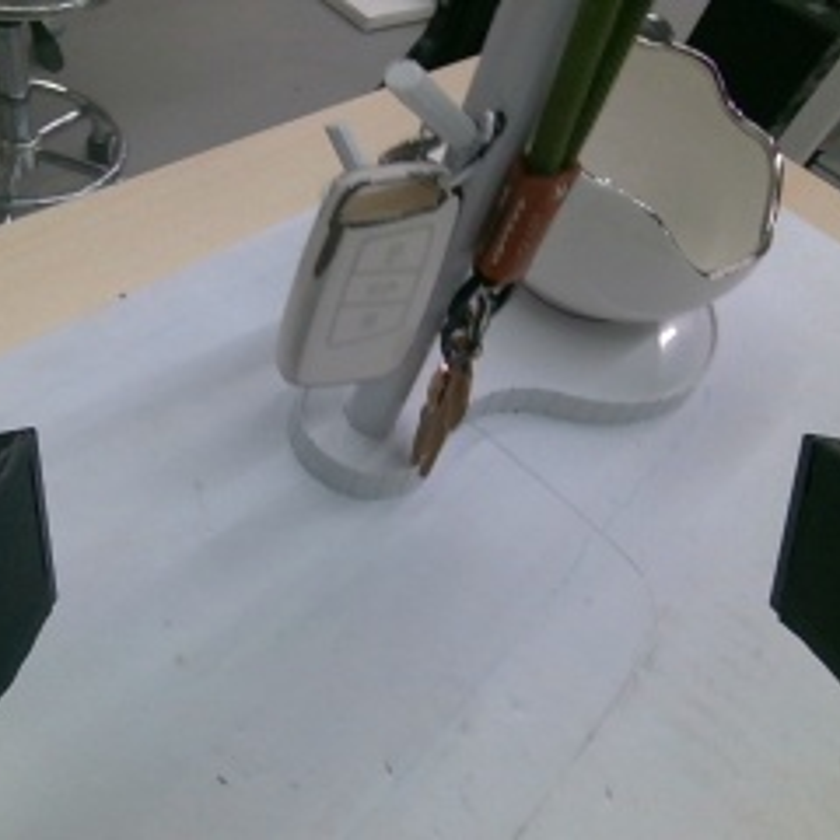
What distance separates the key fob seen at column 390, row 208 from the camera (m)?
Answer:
0.185 meters.
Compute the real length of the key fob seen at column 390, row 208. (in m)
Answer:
0.065 meters.
